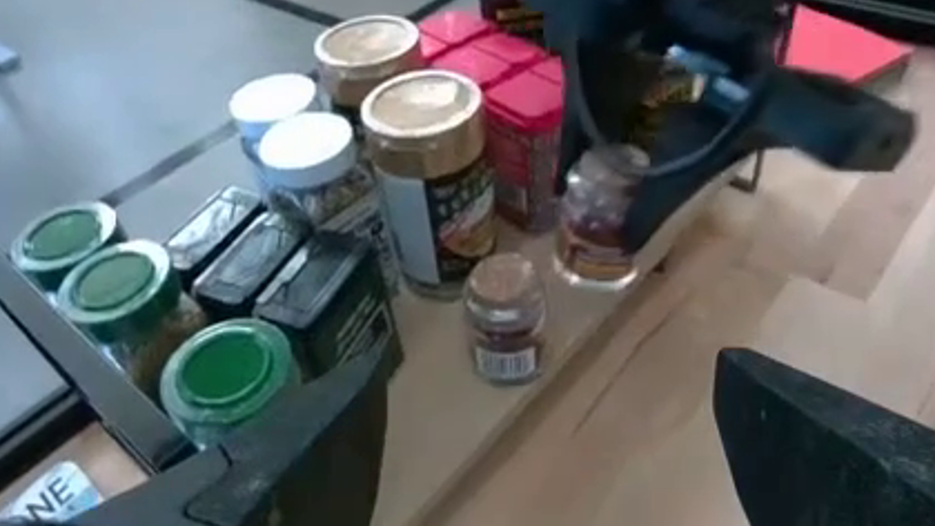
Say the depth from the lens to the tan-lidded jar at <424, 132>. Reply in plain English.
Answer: It's roughly 12.8 in from the lens.
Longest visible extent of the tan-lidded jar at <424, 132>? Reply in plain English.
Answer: Roughly 4.7 in at its longest.
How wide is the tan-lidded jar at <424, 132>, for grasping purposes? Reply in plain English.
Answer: That'd be about 2.1 in.
